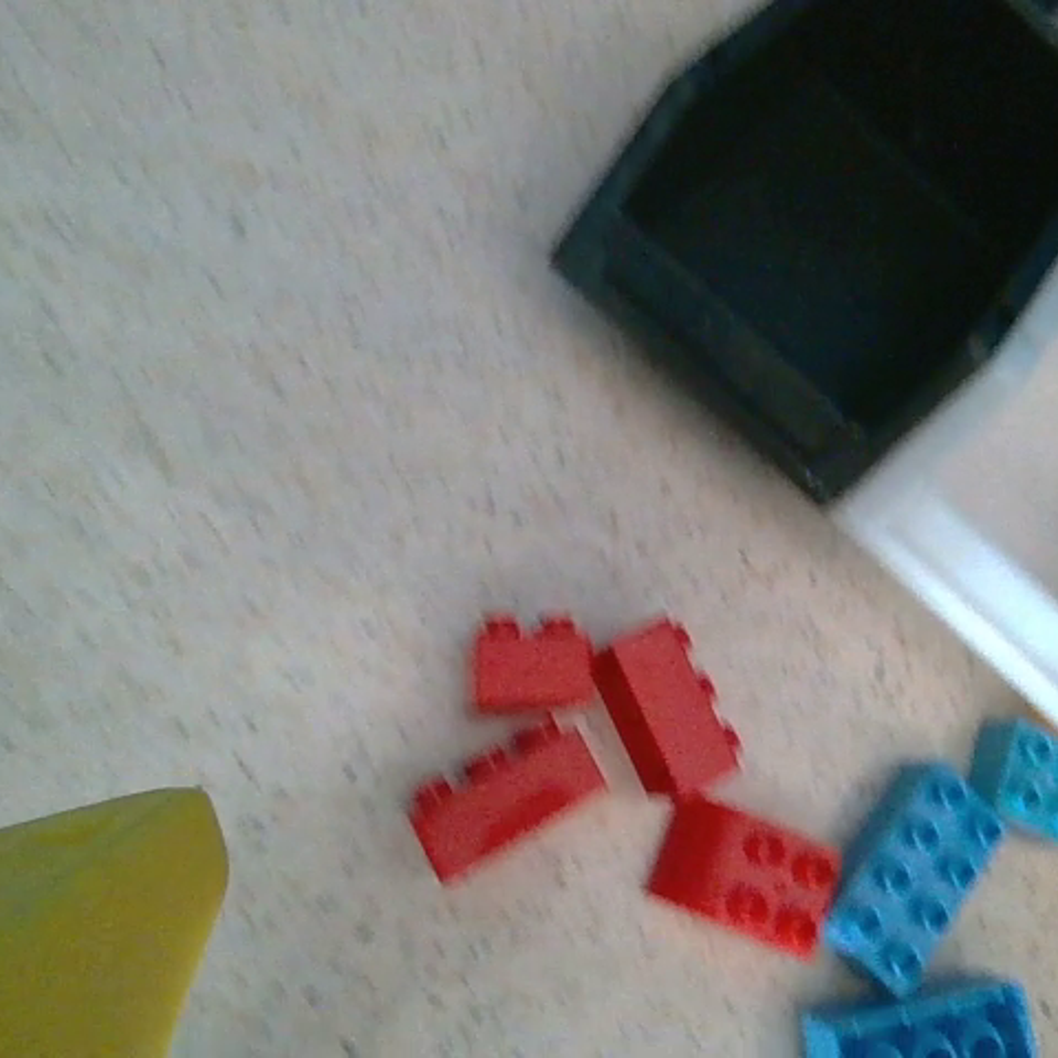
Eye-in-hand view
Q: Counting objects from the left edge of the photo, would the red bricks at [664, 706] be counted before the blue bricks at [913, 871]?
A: yes
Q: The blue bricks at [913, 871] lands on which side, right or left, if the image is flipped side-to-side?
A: left
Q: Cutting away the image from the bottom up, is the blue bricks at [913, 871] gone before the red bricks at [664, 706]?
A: yes
